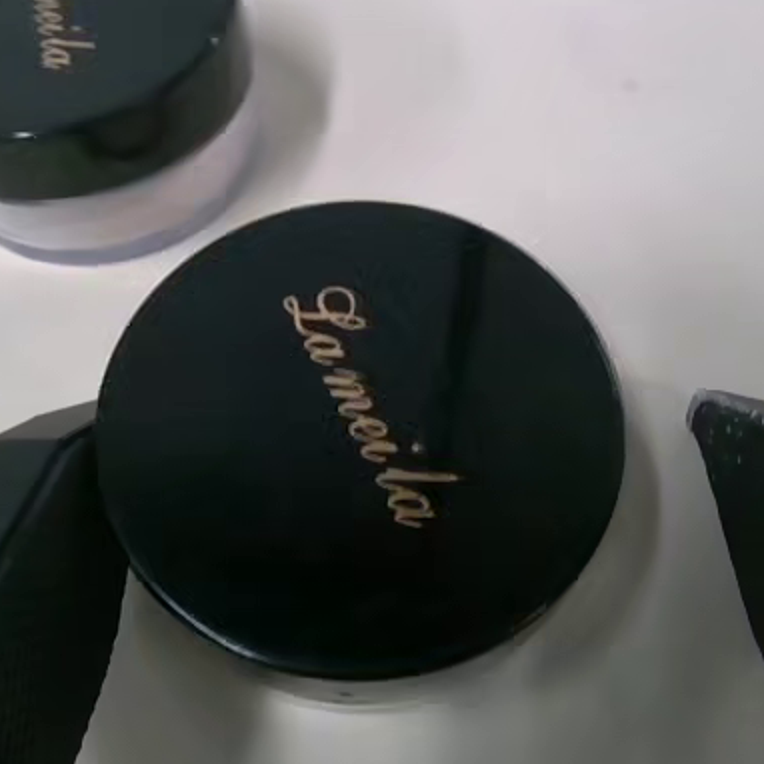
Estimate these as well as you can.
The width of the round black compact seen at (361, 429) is 0.051 metres.
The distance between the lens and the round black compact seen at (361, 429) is 0.077 metres.
